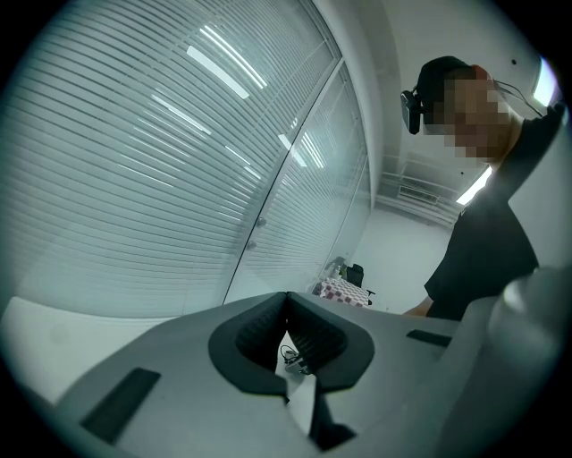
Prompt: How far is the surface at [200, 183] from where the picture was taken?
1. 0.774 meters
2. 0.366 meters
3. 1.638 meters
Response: 2

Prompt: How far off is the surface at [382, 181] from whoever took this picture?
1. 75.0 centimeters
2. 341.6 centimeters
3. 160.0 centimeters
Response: 2

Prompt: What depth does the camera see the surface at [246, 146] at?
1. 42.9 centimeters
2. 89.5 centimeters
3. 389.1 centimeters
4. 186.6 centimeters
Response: 1

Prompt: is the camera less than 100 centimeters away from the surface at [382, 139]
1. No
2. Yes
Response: 1

